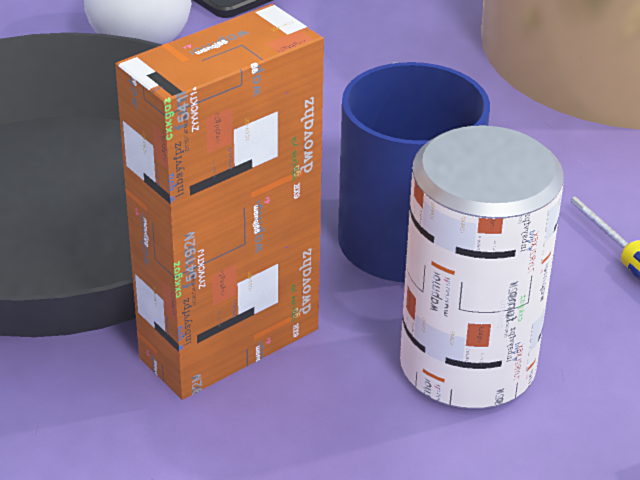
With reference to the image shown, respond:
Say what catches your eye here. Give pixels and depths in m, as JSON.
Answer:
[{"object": "box", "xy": [223, 194], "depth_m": 0.658}]

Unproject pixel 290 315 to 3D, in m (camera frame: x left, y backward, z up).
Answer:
(0.014, -0.733, -0.037)

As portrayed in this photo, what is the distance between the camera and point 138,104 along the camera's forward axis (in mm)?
627

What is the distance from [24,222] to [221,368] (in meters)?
0.161

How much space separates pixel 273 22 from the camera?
2.153ft

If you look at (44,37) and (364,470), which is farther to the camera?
(44,37)

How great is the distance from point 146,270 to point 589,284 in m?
0.240

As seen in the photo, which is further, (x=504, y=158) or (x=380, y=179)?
(x=380, y=179)

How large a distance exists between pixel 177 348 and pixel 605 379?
8.16 inches

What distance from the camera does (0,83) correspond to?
0.880 m

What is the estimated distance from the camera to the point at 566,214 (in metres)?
0.831

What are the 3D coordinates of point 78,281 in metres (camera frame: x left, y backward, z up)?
(0.124, -0.774, -0.021)

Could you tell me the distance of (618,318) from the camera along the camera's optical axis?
0.764 metres

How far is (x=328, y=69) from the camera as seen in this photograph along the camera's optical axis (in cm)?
94.3

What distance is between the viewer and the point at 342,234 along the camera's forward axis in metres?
0.795

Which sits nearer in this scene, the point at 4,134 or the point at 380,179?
the point at 380,179

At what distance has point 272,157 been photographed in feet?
2.185

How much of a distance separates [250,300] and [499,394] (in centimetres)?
12.4
